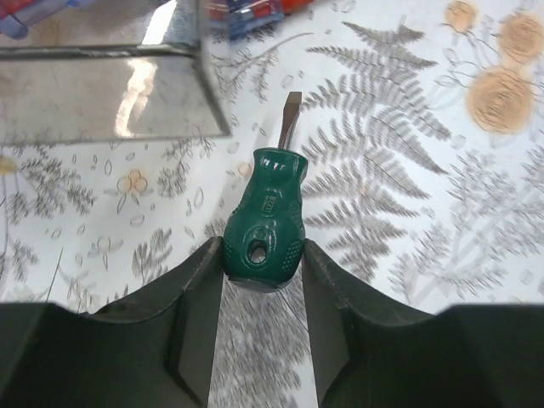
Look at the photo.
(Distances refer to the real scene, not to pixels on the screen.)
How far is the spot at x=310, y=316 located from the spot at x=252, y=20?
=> Roughly 16.0 centimeters
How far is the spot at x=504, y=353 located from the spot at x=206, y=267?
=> Roughly 8.7 centimeters
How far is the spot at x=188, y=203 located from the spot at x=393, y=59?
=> Roughly 15.0 centimeters
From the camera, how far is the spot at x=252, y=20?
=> Roughly 18.5 centimeters
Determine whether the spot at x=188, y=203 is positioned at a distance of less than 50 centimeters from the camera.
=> Yes
